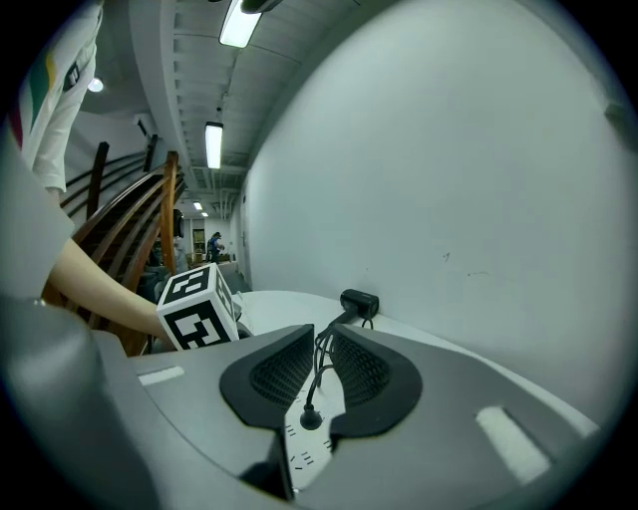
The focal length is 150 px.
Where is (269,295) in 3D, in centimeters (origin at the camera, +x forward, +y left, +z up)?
(63.8, 22.8, -19.7)

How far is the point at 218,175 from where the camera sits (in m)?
2.682

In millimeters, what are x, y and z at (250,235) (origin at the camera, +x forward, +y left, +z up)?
(2287, 1125, 256)

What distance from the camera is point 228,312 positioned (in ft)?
0.473

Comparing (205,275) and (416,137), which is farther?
(416,137)

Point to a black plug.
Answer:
(311, 419)

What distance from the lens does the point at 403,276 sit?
396 mm

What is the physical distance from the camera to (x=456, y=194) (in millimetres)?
266

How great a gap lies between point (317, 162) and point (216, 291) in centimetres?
75.6

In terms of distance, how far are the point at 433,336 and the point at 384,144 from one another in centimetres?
57.9

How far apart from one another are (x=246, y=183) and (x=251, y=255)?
140.9cm

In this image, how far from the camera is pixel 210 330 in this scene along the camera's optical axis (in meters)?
0.119

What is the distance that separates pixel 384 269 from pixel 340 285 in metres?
0.225

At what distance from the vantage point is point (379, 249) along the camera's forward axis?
45.9cm

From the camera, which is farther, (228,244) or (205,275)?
(228,244)

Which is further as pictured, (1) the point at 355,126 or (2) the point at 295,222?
(2) the point at 295,222

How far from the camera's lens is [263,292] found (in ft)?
2.209

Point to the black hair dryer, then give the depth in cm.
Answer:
[358, 300], 44.9 cm

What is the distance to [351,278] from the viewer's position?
1.855ft
